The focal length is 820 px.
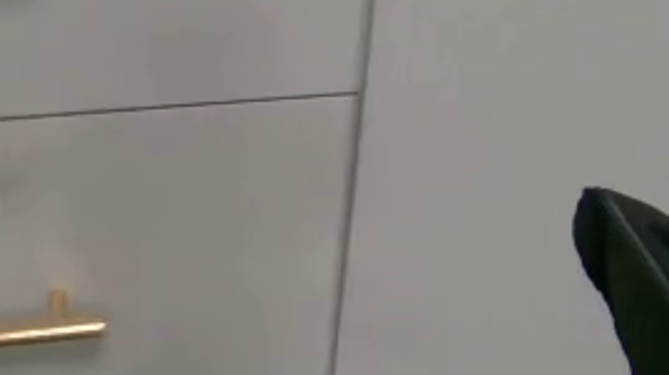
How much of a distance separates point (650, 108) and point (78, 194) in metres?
0.316

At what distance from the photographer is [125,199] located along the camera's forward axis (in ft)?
1.403

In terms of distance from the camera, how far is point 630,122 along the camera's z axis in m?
0.476

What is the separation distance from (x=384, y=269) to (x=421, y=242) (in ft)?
0.093

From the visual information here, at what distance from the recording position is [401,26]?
40.8 centimetres

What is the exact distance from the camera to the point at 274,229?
464 millimetres

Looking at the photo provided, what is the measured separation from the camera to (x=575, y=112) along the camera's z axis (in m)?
0.465

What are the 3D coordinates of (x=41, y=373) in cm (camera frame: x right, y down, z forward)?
(-18.8, 11.9, 49.0)

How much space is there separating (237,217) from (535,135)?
17.1 centimetres

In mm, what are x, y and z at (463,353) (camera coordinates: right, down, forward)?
(85, 114, 566)

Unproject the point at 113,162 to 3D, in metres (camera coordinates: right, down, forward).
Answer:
(-0.116, -0.013, 0.411)

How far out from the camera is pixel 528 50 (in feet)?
1.430

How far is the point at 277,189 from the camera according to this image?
448 mm

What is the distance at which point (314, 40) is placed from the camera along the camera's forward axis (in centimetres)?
40.7

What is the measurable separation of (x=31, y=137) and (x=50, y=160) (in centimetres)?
1.7

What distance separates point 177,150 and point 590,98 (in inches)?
8.80

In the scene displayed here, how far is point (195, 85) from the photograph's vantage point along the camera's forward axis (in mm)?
402

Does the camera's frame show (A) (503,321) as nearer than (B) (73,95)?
No

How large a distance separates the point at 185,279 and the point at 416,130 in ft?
0.520
